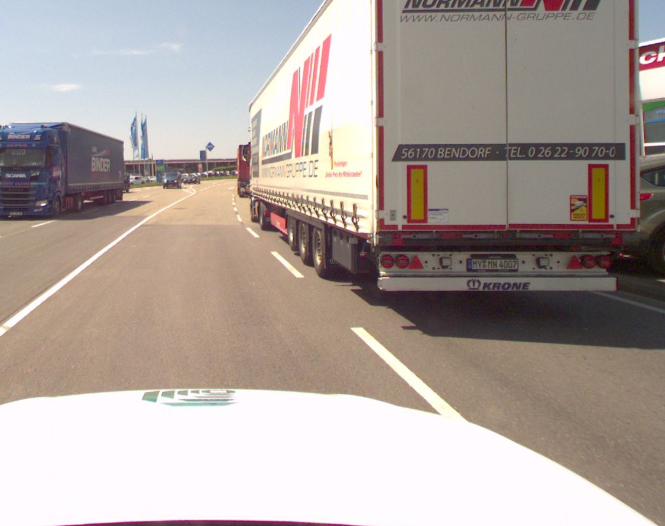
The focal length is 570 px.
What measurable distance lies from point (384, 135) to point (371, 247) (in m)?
1.51

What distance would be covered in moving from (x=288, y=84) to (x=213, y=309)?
211 inches

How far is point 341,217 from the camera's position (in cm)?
721

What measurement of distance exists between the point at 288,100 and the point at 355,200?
5018 millimetres

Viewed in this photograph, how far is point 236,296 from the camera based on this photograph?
748 centimetres

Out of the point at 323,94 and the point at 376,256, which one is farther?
the point at 323,94

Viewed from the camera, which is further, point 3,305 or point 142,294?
point 142,294

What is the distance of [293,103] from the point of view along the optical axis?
995cm

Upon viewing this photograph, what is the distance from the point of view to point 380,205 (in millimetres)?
5817

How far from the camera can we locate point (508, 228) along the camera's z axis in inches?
225

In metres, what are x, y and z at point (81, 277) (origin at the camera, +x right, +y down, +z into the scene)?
(-3.90, 0.29, 8.45)

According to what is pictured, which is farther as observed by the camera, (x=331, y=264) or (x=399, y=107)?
(x=331, y=264)

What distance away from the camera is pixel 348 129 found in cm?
655

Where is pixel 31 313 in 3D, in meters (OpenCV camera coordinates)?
(-3.40, 0.63, 6.06)

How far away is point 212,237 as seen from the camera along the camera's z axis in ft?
48.1

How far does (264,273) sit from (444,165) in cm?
446

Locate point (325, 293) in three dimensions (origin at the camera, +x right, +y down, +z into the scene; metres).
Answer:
(-0.16, 0.38, 7.85)

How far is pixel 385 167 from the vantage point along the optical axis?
550 centimetres

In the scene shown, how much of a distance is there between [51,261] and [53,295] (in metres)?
3.39

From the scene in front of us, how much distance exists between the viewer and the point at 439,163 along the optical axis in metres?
5.48

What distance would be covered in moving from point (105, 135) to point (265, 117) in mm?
19384

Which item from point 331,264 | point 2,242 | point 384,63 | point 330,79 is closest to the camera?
point 384,63

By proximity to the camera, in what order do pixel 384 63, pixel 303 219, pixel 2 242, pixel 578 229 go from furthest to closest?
pixel 2 242 → pixel 303 219 → pixel 578 229 → pixel 384 63
